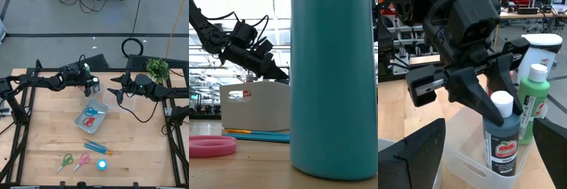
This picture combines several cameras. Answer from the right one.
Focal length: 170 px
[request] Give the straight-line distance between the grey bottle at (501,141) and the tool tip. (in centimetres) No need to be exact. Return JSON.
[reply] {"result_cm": 11}
